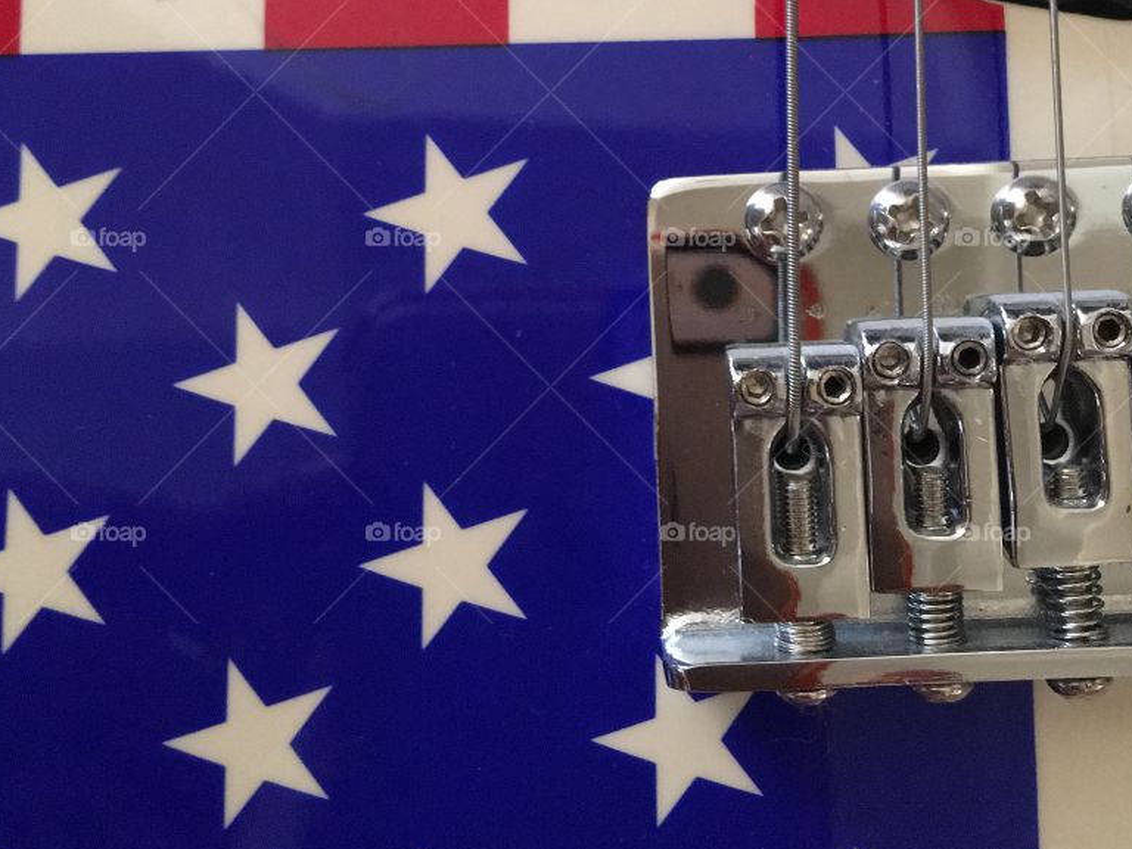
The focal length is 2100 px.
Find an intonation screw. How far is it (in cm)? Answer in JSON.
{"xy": [938, 522], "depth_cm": 16.9}
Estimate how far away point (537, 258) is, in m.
0.186
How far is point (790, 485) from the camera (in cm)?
16.8
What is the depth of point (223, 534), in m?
0.183
